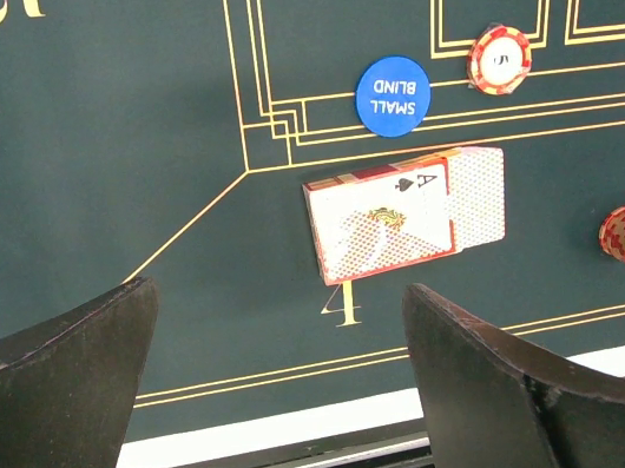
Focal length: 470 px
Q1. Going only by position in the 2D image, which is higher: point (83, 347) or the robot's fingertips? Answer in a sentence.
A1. In the 2D image, the robot's fingertips appear higher than point (83, 347).

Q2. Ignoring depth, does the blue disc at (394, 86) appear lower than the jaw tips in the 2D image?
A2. No.

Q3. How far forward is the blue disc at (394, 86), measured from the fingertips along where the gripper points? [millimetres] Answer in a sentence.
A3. The fingertips would come level with the blue disc at (394, 86) after a forward move of 173 mm.

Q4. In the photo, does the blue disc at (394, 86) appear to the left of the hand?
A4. no

